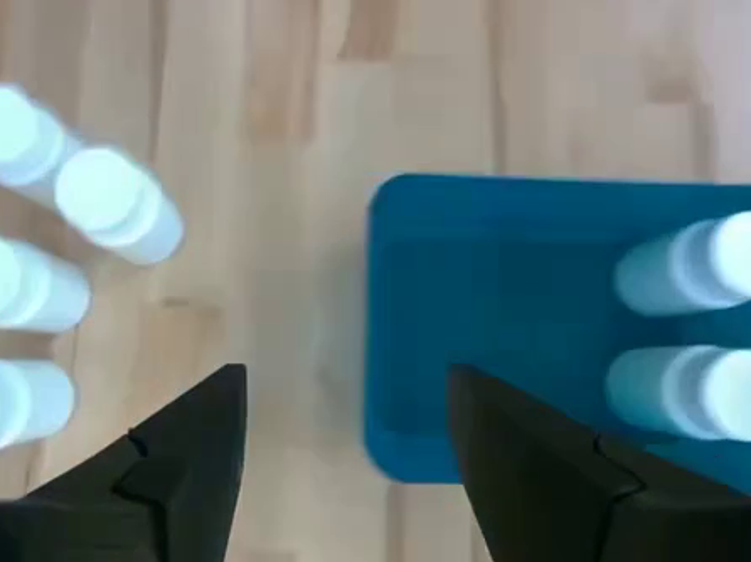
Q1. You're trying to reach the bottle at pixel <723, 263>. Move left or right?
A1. My answer: right.

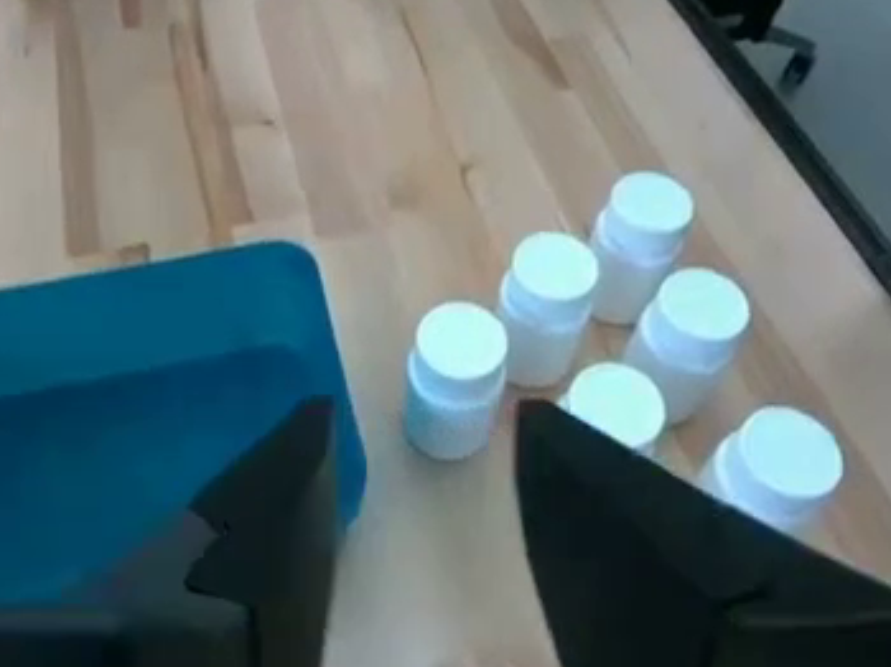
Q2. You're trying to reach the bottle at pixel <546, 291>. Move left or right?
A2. My answer: right.

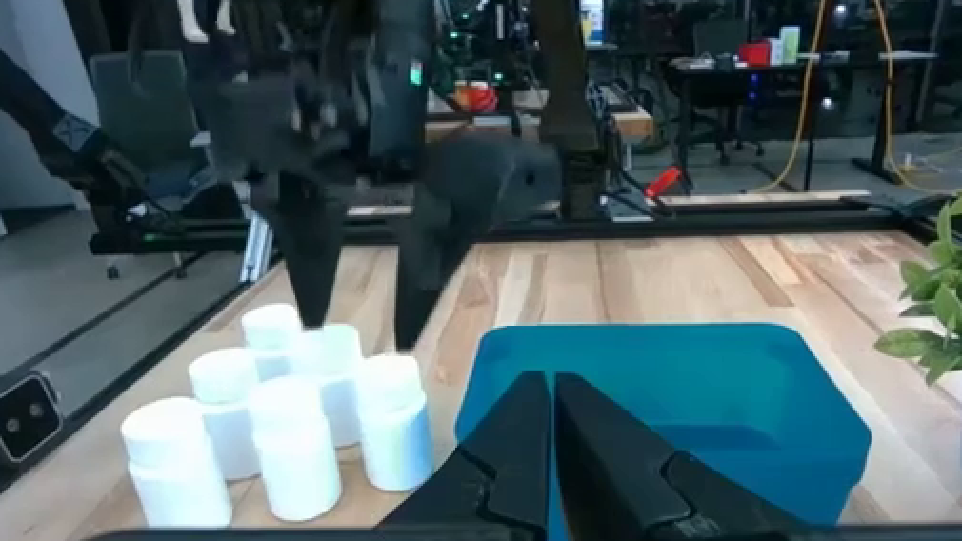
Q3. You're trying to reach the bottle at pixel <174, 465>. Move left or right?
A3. My answer: left.

